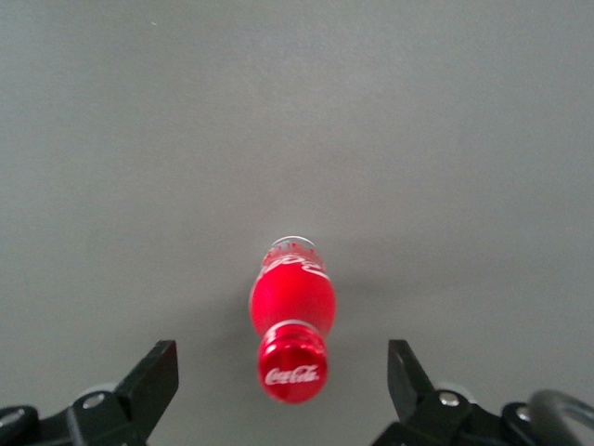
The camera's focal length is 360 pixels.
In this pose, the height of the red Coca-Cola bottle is 7.3 in.
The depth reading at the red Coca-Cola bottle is 6.9 in.
